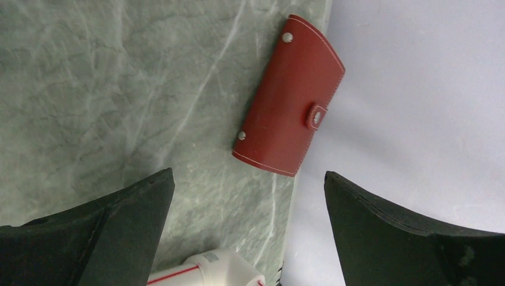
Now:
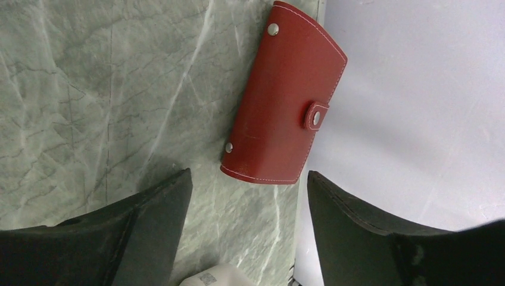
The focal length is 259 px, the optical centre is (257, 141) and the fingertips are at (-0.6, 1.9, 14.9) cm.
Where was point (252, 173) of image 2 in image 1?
[260, 160]
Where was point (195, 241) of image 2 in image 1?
[201, 221]
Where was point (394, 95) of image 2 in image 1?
[382, 105]
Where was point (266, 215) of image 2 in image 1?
[263, 208]
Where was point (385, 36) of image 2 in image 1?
[377, 54]
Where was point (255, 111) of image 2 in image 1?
[266, 105]
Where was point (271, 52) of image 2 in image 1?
[284, 56]
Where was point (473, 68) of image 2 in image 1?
[450, 87]
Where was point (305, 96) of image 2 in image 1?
[309, 97]
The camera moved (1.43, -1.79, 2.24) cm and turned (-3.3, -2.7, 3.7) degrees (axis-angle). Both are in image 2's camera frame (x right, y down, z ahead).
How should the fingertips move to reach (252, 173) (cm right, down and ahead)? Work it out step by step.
Same point in image 1: (260, 160)
Lens distortion: small
Corrected for the turn = (260, 160) rotated by (3.3, 2.7, -3.7) degrees = (273, 144)
Parallax in y = 144 − 173 = -29 px
Pixels from centre = 144 − 141 = 3 px
Depth = (focal length × move down − pixels from centre × move ahead) ÷ parallax = (259 × (-1.79) − 3 × 2.24) ÷ (-29) = (-463.61 − 6.72) ÷ (-29) = -470.33 ÷ (-29) = 16.2 cm
Right of the camera = (x − centre x) × depth ÷ focal length = (252 − 257) × 16.2 ÷ 259 = -0.3 cm
Down from the camera = (y − centre y) × depth ÷ focal length = (173 − 141) × 16.2 ÷ 259 = 2.0 cm
From the fingertips = (right, down, depth) − fingertips = (-0.3, 2.0, 16.2) − (-0.6, 1.9, 14.9) = (0.3, 0.1, 1.3) cm
If I closed now, would that point be between the fingertips? maybe
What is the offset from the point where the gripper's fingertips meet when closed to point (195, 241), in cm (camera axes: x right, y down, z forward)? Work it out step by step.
Same point in image 1: (201, 221)
Lens distortion: small
Corrected for the turn = (201, 221) rotated by (3.3, 2.7, -3.7) degrees = (219, 207)
Parallax in y = 207 − 241 = -34 px
Pixels from centre = 207 − 141 = 66 px
Depth = (focal length × move down − pixels from centre × move ahead) ÷ parallax = (259 × (-1.79) − 66 × 2.24) ÷ (-34) = (-463.61 − 147.84) ÷ (-34) = -611.45 ÷ (-34) = 18.0 cm
Right of the camera = (x − centre x) × depth ÷ focal length = (195 − 257) × 18.0 ÷ 259 = -4.3 cm
Down from the camera = (y − centre y) × depth ÷ focal length = (241 − 141) × 18.0 ÷ 259 = 6.9 cm
From the fingertips = (right, down, depth) − fingertips = (-4.3, 6.9, 18.0) − (-0.6, 1.9, 14.9) = (-3.7, 5.0, 3.1) cm
If I closed now, would that point be between the fingertips? no
